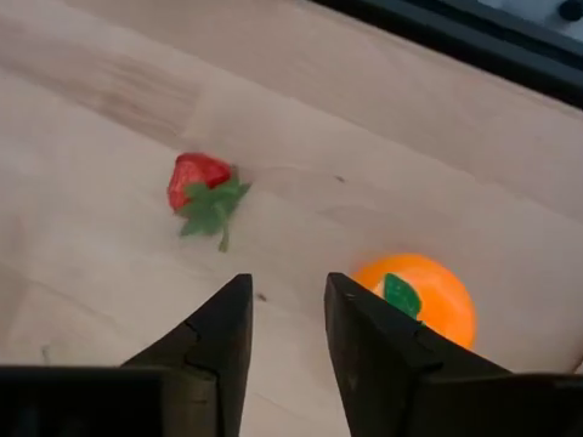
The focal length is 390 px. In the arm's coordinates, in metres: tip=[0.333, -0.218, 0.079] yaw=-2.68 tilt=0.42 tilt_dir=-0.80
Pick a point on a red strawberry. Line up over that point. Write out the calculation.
Red strawberry: at (194, 177)
Where the gripper would land: (300, 271)
Gap right in the image ≈ -0.042 m
Gap up in the image ≈ 0.041 m
Image right, in the arm's axes = (cos(yaw), sin(yaw)) = (cos(-2.68), sin(-2.68)) = (-0.895, -0.445)
Image up, in the arm's axes = (-sin(yaw), cos(yaw)) = (0.445, -0.895)
Move = gap right · image right + gap up · image up = -0.042 · (-0.895, -0.445) + 0.041 · (0.445, -0.895) = (0.056, -0.018) m
Goal = tip + move = (0.333, -0.218) + (0.056, -0.018) = (0.389, -0.236) m
Distance to move = √(0.056² + (-0.018)²) = 0.059 m
Lined up already (within 0.02 m)? 0.059 ≥ 0.02, so no
